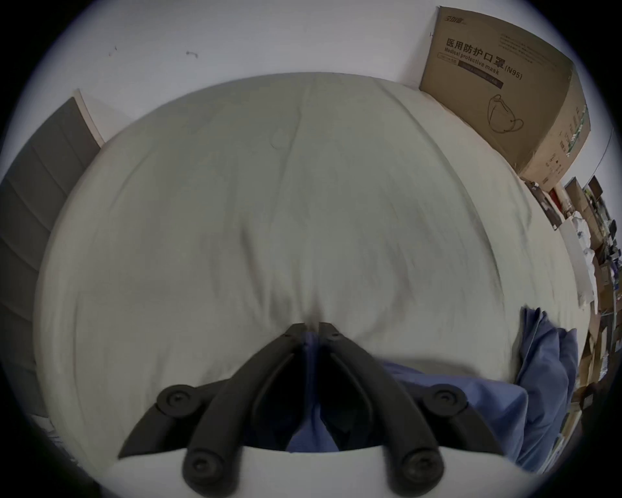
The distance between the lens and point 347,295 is 11.6cm.
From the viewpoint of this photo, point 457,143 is 24.6cm away.
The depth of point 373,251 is 13.1cm.
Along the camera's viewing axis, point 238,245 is 13.1cm out.
